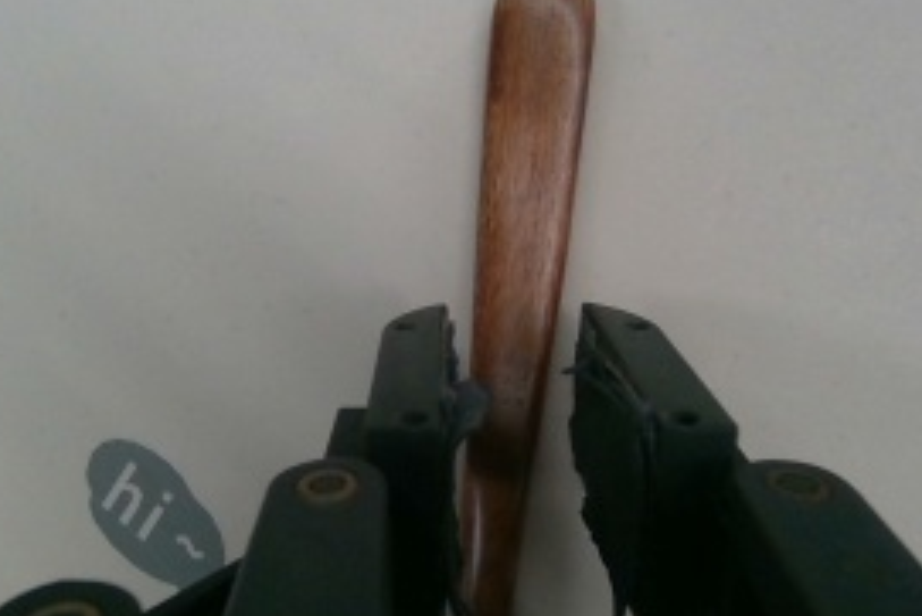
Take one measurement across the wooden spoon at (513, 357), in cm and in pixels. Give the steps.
Real span: about 1.3 cm
Edges: (469, 353), (550, 361)
Span in the image = sqrt((550 - 469)^2 + (361 - 353)^2) = 81 px
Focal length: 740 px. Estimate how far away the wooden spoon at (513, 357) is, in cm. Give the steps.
Distance = focal length * real span / span in the image = 740 * 1.3 / 81 = 11.9 cm
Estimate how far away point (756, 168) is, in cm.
11.6
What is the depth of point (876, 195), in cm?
11.2
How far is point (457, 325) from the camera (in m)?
0.124
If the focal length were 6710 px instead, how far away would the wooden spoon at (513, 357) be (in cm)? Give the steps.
Distance = focal length * real span / span in the image = 6710 * 1.3 / 81 = 107.7 cm
